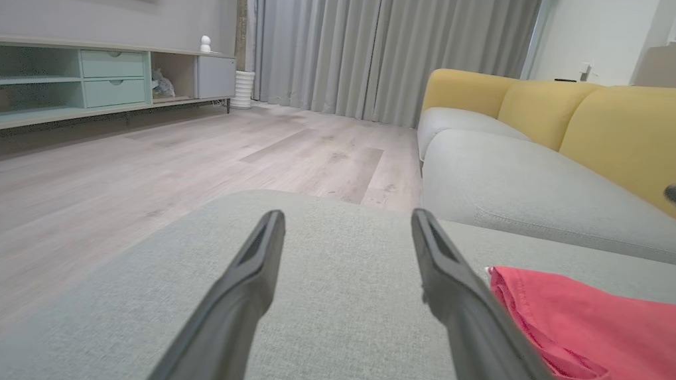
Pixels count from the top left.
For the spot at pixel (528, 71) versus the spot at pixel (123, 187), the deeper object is the spot at pixel (528, 71).
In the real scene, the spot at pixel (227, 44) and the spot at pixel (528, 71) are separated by two hundred ninety-six centimetres, point to point.
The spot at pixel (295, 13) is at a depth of three hundred fifty-six centimetres.
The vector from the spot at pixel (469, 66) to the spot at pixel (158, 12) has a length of two hundred eighty-seven centimetres.
